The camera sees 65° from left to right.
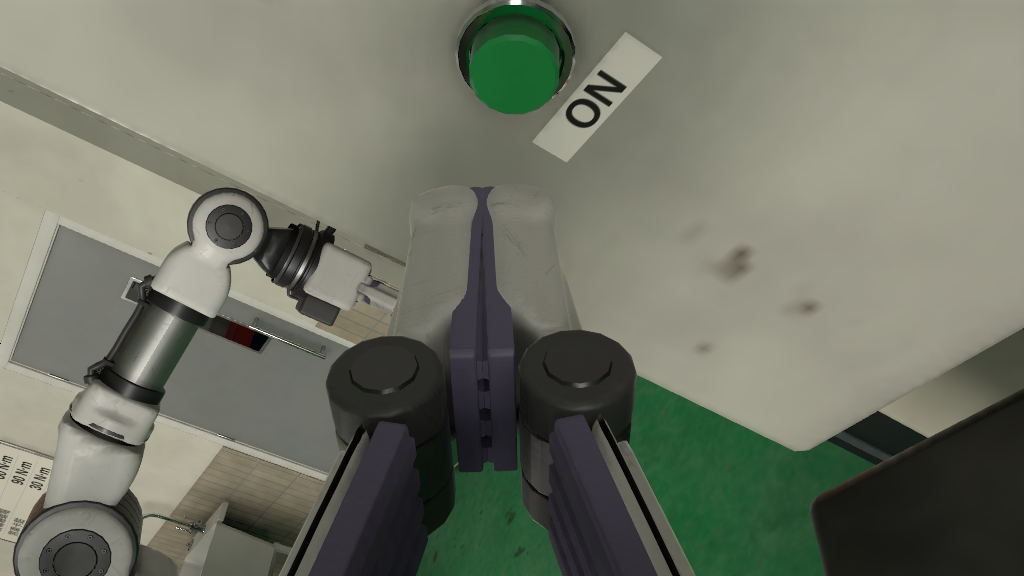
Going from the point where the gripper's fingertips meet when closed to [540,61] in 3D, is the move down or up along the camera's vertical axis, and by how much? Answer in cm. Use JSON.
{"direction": "up", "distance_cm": 5.3}

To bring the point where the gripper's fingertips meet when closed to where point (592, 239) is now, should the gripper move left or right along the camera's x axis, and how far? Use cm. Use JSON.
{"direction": "right", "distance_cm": 2.9}

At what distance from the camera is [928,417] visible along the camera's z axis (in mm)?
554

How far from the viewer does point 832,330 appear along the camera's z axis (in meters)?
0.273

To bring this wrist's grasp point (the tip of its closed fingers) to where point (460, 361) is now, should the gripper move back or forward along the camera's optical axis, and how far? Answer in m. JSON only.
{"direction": "back", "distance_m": 0.031}

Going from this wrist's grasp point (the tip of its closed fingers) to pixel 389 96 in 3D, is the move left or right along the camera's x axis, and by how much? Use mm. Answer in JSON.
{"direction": "left", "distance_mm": 28}

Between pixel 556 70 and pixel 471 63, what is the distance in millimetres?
20

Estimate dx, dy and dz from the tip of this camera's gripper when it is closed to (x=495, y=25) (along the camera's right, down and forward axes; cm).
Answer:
(0.1, -6.3, 5.6)

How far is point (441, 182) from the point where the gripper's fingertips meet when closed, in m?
0.103

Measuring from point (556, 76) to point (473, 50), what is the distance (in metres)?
0.021

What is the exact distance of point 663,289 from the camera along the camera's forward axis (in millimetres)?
262

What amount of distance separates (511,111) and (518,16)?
22 millimetres

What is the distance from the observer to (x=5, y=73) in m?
2.661

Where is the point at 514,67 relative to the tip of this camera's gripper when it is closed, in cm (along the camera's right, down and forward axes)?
(0.5, -5.2, 5.5)

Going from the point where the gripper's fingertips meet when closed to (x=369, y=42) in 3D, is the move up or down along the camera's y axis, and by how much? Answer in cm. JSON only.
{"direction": "up", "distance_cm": 6.2}

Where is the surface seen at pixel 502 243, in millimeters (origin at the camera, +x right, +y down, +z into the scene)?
(-1, -7, 124)

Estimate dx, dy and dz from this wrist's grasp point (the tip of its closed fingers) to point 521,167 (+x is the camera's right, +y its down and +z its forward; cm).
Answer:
(0.7, -3.4, 9.2)

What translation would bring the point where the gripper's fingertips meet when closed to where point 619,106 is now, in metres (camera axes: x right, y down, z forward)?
(0.033, -0.048, 0.077)

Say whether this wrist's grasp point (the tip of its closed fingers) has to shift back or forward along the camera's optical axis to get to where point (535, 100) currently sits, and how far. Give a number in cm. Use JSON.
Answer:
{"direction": "forward", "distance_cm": 6.2}

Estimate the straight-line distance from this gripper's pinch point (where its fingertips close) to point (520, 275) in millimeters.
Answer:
20
